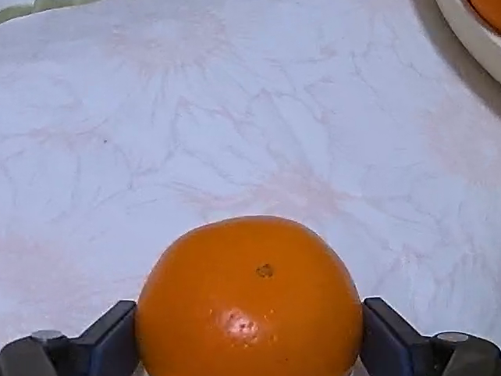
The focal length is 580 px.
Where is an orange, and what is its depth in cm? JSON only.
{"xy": [249, 324], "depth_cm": 12.4}
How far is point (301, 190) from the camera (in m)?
0.205
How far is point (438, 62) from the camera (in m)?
0.253
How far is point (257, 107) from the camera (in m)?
0.222
